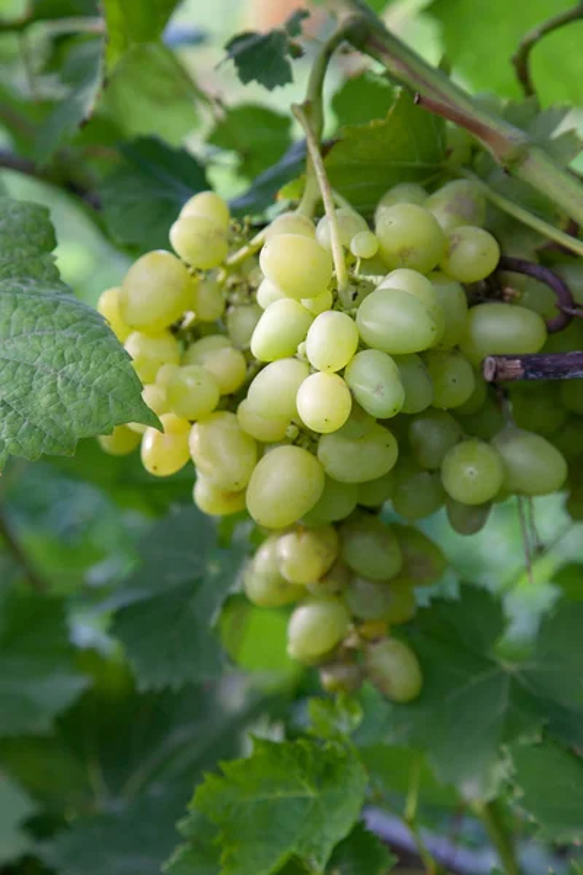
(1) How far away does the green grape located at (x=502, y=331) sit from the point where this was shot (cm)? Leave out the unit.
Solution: 49.9
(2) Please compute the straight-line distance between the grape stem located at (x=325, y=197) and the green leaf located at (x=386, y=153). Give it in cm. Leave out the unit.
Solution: 5.4
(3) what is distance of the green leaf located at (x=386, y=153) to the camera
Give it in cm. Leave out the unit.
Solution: 53.6
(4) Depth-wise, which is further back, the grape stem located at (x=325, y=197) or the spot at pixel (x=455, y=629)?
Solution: spot at pixel (x=455, y=629)
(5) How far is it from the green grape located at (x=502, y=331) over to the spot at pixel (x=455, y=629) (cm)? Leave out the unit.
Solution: 18.4
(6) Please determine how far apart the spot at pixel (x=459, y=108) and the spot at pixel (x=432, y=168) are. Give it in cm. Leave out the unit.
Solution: 3.3
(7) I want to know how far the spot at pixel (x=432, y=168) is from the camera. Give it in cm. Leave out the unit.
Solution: 54.5
